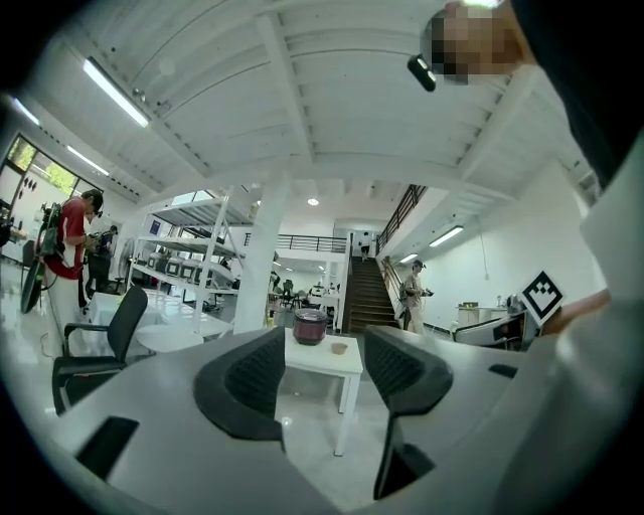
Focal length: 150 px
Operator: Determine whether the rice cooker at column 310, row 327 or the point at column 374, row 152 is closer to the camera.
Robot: The rice cooker at column 310, row 327.
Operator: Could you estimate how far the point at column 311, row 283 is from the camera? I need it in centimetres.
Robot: 807 cm.
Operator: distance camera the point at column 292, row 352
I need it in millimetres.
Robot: 823 mm.
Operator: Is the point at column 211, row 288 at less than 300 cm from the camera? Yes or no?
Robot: Yes.
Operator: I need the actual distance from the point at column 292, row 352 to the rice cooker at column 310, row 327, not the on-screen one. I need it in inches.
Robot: 8 in.
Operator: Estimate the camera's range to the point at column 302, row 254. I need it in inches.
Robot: 298 in.
